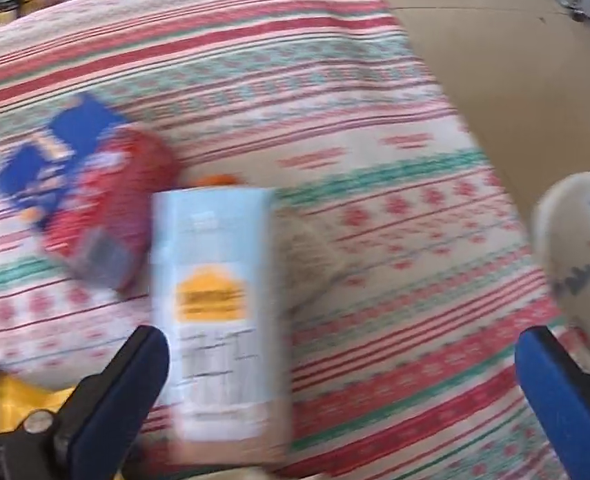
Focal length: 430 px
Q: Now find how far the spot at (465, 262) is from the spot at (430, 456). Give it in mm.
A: ~118 millimetres
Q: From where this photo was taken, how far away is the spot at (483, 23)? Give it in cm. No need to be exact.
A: It's roughly 87 centimetres from the lens.
